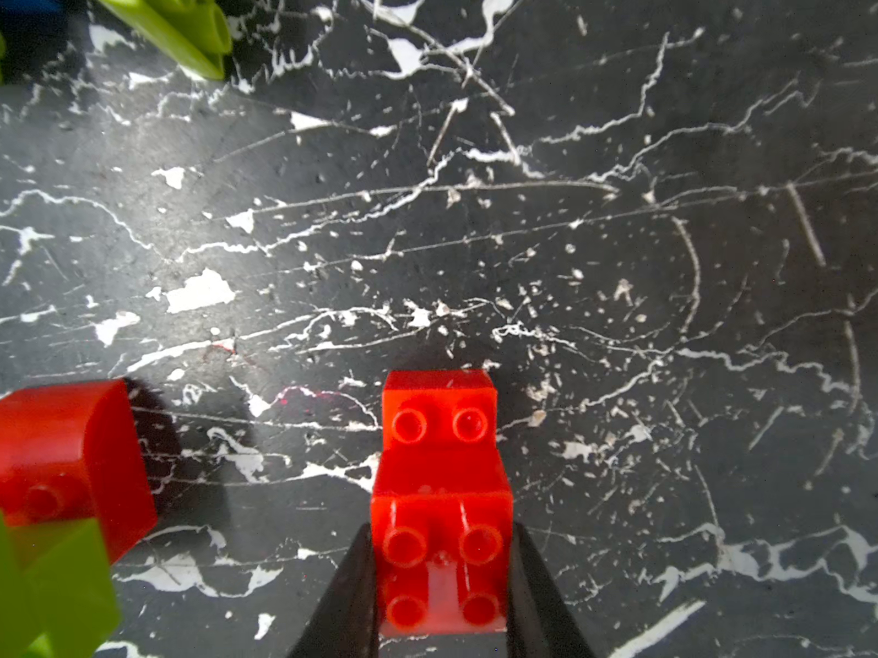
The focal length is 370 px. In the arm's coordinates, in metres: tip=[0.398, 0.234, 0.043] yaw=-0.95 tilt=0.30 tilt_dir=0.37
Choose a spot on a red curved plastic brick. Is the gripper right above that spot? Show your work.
Red curved plastic brick: pixel (442, 502)
Where the gripper would land: (449, 544)
Gap right in the picture ≈ -0.002 m
Gap up in the picture ≈ 0.019 m
Picture right, in the arm's axes = (cos(yaw), sin(yaw)) = (cos(-0.95), sin(-0.95)) = (0.582, -0.813)
Picture up, in the arm's axes = (-sin(yaw), cos(yaw)) = (0.813, 0.582)
Move = gap right × picture right + gap up × picture up = -0.002 × (0.582, -0.813) + 0.019 × (0.813, 0.582) = (0.014, 0.013) m
New position = tip + move = (0.398, 0.234) + (0.014, 0.013) = (0.412, 0.247) m
Length of the move = √(0.014² + 0.013²) = 0.019 m
Lined up (within 0.02 m)? 0.019 < 0.02, so yes
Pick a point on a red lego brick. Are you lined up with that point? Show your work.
Red lego brick: pixel (438, 406)
Where the gripper would land: (449, 544)
Gap right in the picture ≈ -0.002 m
Gap up in the picture ≈ 0.031 m
Picture right, in the arm's axes = (cos(yaw), sin(yaw)) = (cos(-0.95), sin(-0.95)) = (0.582, -0.813)
Picture up, in the arm's axes = (-sin(yaw), cos(yaw)) = (0.813, 0.582)
Move = gap right × picture right + gap up × picture up = -0.002 × (0.582, -0.813) + 0.031 × (0.813, 0.582) = (0.024, 0.020) m
New position = tip + move = (0.398, 0.234) + (0.024, 0.020) = (0.422, 0.254) m
Length of the move = √(0.024² + 0.020²) = 0.031 m
Lined up (within 0.02 m)? 0.031 ≥ 0.02, so no
